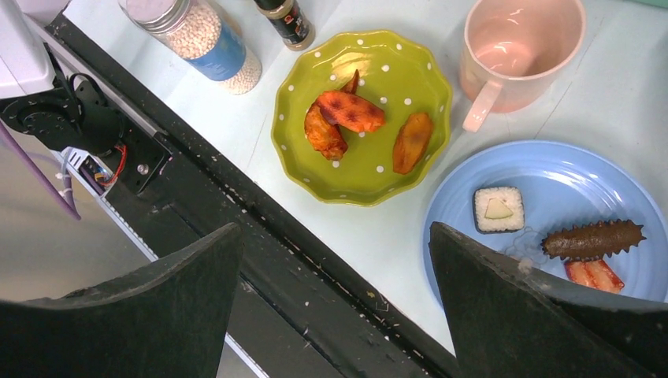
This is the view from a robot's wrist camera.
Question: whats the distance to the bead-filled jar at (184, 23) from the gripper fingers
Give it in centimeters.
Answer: About 26.4cm.

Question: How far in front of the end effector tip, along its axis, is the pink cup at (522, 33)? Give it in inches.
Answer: Still 9.3in.

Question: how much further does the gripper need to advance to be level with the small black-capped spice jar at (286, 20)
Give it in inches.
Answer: Around 11.3in to go.

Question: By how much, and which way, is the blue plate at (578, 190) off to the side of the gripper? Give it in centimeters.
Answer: It's 22.2cm to the right.

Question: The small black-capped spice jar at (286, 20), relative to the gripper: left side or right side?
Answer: Looks like left.

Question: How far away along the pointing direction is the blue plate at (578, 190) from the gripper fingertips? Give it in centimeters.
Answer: Around 11.3cm to go.

